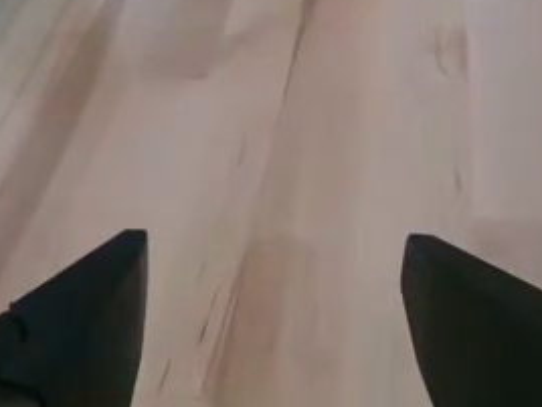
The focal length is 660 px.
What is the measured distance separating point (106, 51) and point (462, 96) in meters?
0.21

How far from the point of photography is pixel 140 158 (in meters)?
0.33

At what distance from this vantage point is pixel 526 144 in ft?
1.00

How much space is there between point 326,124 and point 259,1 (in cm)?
12.0

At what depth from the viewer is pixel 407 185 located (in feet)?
0.98

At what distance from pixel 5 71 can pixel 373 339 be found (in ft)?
0.92

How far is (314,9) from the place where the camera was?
0.39 meters

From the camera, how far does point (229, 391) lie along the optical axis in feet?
0.82

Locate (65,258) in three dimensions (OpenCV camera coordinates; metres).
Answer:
(-0.095, 0.025, 0.298)

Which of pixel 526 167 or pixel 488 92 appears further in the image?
pixel 488 92

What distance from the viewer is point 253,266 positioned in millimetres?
282

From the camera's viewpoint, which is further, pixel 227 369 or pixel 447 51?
pixel 447 51

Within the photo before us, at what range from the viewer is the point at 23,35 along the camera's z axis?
0.42 m

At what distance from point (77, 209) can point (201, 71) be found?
109mm

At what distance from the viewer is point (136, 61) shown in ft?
1.25

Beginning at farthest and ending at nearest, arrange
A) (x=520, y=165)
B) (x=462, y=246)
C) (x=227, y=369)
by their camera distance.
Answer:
(x=520, y=165) → (x=462, y=246) → (x=227, y=369)

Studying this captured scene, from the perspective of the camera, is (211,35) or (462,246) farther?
(211,35)

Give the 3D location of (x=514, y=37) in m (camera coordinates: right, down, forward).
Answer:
(0.128, -0.088, 0.350)

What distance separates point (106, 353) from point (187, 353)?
0.19m

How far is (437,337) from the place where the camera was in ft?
0.32

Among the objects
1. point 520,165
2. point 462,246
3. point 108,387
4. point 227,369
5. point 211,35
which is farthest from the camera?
point 211,35

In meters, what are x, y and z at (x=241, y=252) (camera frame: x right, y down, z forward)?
(-0.013, 0.021, 0.288)

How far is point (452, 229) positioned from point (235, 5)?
0.676 ft
